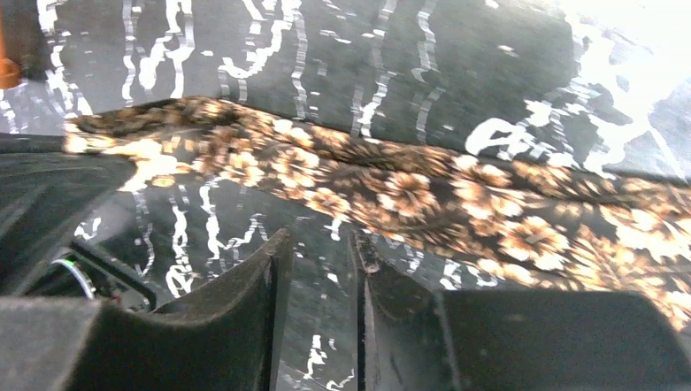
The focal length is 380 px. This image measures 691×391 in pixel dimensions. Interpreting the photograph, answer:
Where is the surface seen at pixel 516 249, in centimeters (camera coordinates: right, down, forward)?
(7.3, 2.3, 16.6)

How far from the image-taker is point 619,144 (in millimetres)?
147

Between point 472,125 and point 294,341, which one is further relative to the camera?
point 294,341

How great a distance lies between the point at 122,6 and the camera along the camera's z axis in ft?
0.775

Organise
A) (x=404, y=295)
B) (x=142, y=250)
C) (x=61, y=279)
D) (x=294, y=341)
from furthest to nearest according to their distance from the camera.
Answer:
(x=61, y=279) > (x=142, y=250) > (x=294, y=341) > (x=404, y=295)

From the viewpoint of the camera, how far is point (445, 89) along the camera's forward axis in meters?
0.168

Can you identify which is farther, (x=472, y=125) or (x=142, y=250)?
(x=142, y=250)

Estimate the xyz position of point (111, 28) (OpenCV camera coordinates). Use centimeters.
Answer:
(-15.5, -11.0, 24.8)

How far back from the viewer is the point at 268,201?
0.782 ft

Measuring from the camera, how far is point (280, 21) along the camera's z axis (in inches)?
7.54

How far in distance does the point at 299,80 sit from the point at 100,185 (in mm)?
107

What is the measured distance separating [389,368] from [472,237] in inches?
4.67

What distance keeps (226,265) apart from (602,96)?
0.804ft

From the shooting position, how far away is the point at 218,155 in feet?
0.701

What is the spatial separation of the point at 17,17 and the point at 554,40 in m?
0.374

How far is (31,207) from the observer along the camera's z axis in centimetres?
14.9

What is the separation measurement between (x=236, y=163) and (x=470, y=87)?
5.27 inches

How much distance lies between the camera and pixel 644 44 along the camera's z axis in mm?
133

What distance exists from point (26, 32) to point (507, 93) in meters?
0.354

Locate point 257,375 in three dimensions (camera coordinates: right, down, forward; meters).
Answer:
(-0.023, 0.047, 0.100)

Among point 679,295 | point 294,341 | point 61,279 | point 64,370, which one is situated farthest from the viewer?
point 61,279

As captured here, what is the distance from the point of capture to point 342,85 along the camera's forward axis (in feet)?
0.620
